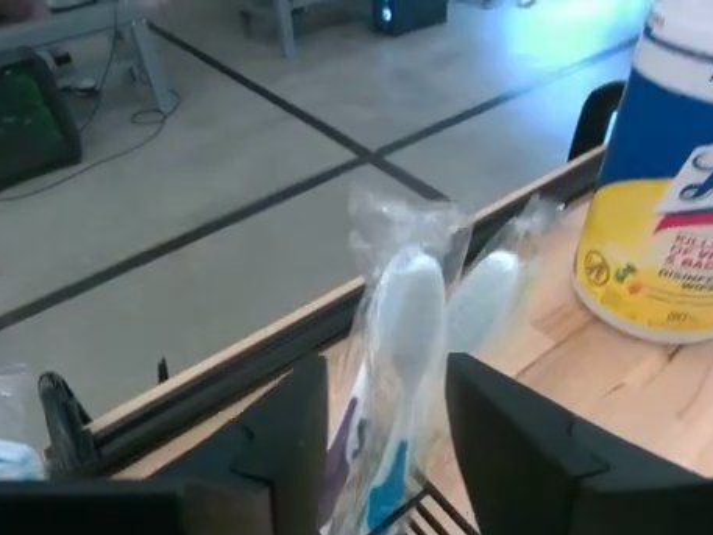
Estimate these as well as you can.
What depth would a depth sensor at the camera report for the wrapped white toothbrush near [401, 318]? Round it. 0.14 m
